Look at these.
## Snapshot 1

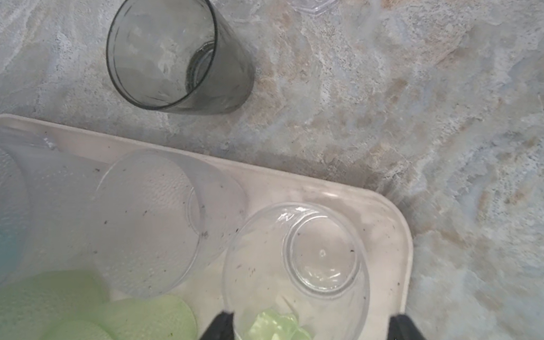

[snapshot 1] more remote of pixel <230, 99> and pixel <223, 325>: pixel <230, 99>
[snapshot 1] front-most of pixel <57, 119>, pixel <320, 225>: pixel <320, 225>
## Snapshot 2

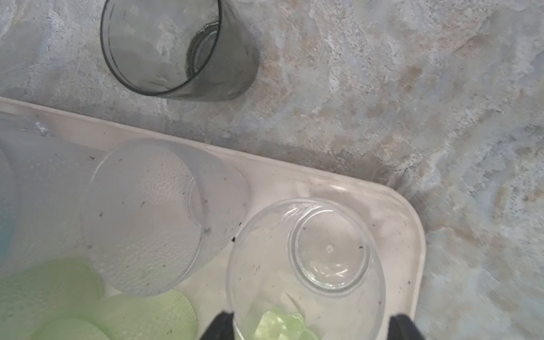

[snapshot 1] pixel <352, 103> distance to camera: 24.9 cm
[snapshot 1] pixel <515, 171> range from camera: 21.2 cm
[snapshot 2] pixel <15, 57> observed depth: 33.4 cm
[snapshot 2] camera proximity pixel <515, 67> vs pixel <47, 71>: pixel <515, 67>
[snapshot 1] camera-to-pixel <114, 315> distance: 22.1 cm
